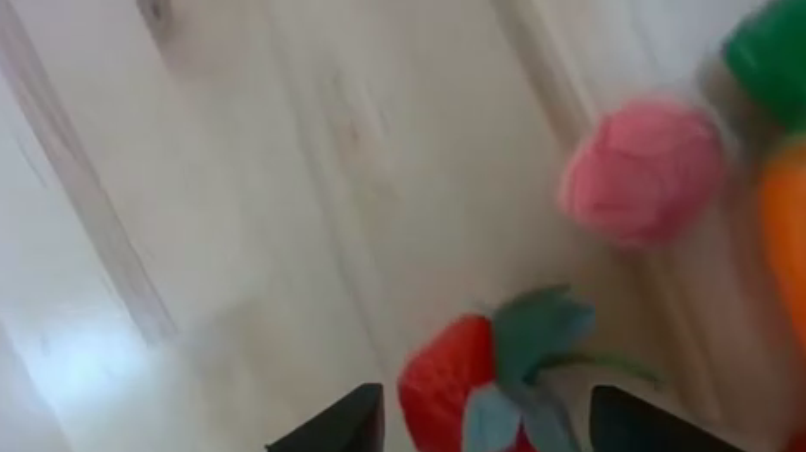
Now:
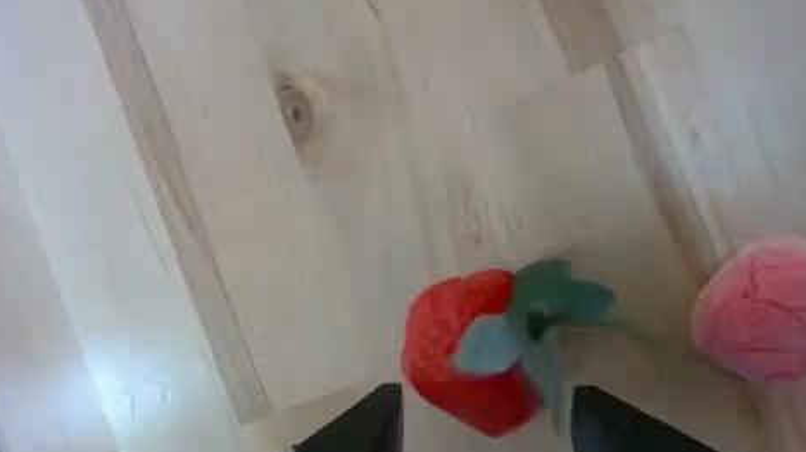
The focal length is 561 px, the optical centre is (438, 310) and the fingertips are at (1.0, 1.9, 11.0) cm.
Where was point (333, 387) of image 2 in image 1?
[236, 299]
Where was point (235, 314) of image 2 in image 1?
[128, 237]
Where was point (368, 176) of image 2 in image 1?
[237, 72]
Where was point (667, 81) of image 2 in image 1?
out of view
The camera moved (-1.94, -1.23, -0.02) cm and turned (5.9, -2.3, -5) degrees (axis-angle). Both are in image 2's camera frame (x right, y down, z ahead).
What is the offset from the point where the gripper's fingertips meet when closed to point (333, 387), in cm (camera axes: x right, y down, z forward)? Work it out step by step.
In image 1: (236, 299)
Lens distortion: small
Corrected for the turn = (236, 299) rotated by (-5.9, 2.3, 5) degrees = (260, 340)
Parallax in x = 260 - 333 = -73 px
Pixels from centre = 260 - 438 = -178 px
Depth = (focal length * move right - pixels from centre * move ahead) / parallax = (561 * (-1.94) - (-178) * (-0.02)) / (-73) = (-1088.34 - 3.56) / (-73) = -1091.9 / (-73) = 15.0 cm
Right of the camera = (x - centre x) * depth / focal length = (333 - 438) * 15.0 / 561 = -2.8 cm
Down from the camera = (y - centre y) * depth / focal length = (387 - 310) * 15.0 / 561 = 2.1 cm
Offset = (right, down, depth) - fingertips = (-2.8, 2.1, 15.0) - (1.0, 1.9, 11.0) = (-3.8, 0.2, 4.0) cm
Between the fingers? no
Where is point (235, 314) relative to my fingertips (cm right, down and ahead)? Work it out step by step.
In image 1: (128, 237)
Lens distortion: small
Corrected for the turn = (128, 237) rotated by (-5.9, 2.3, 5) degrees = (165, 271)
Parallax in x = 165 - 235 = -70 px
Pixels from centre = 165 - 438 = -273 px
Depth = (focal length * move right - pixels from centre * move ahead) / parallax = (561 * (-1.94) - (-273) * (-0.02)) / (-70) = (-1088.34 - 5.46) / (-70) = -1093.8 / (-70) = 15.6 cm
Right of the camera = (x - centre x) * depth / focal length = (235 - 438) * 15.6 / 561 = -5.6 cm
Down from the camera = (y - centre y) * depth / focal length = (314 - 310) * 15.6 / 561 = 0.1 cm
Offset = (right, down, depth) - fingertips = (-5.6, 0.1, 15.6) - (1.0, 1.9, 11.0) = (-6.6, -1.8, 4.6) cm
Between the fingers? no
